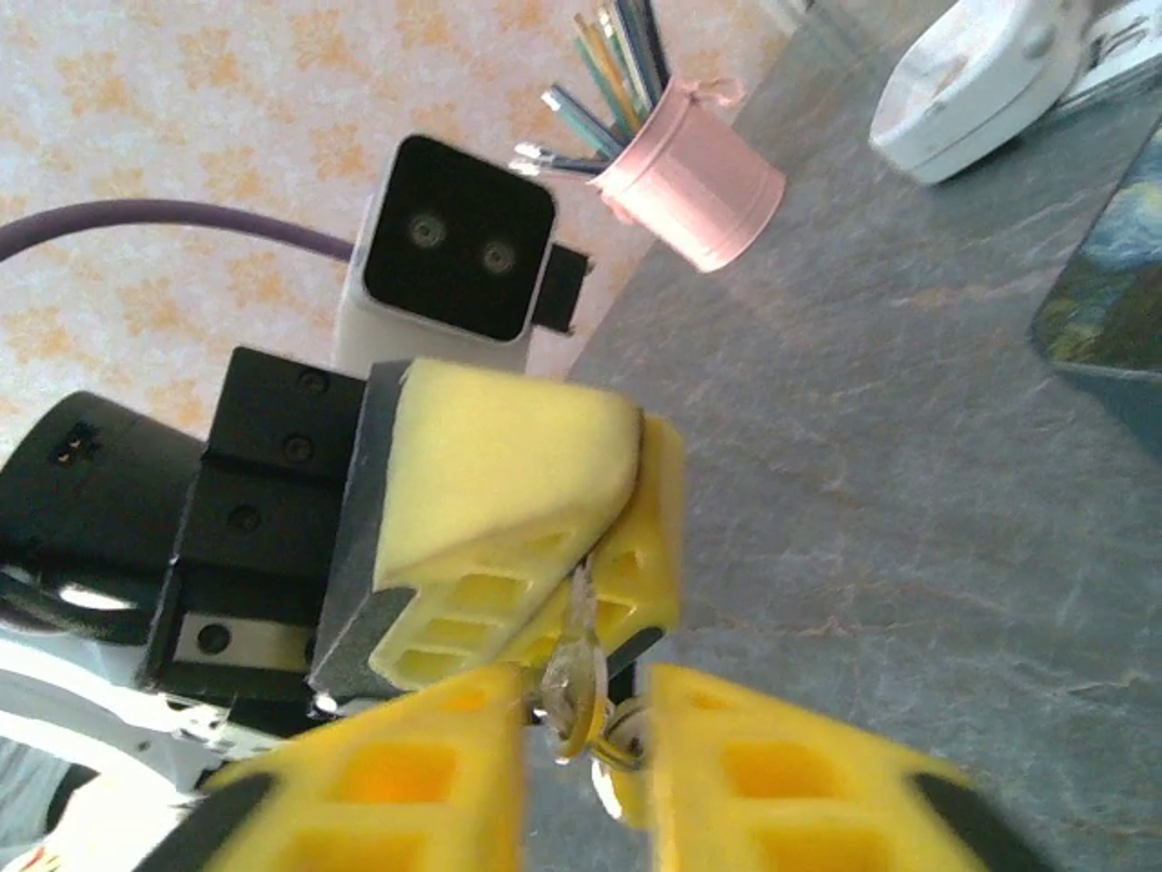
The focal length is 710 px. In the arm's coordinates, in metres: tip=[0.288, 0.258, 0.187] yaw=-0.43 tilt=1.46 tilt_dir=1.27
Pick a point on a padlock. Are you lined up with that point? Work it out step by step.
Padlock: at (576, 682)
Spot straight below the gripper: (591, 697)
Error right in the image ≈ 0.000 m
Error up in the image ≈ 0.001 m
Image right, in the arm's axes = (cos(yaw), sin(yaw)) = (cos(-0.43), sin(-0.43)) = (0.909, -0.417)
Image up, in the arm's axes = (-sin(yaw), cos(yaw)) = (0.417, 0.909)
Move = error right * image right + error up * image up = 0.000 * (0.909, -0.417) + 0.001 * (0.417, 0.909) = (0.000, 0.001) m
Goal = tip + move = (0.288, 0.258) + (0.000, 0.001) = (0.288, 0.259) m
Length of the move = sqrt(0.000^2 + 0.001^2) = 0.001 m
Lined up (within 0.02 m)? 0.001 < 0.02, so yes
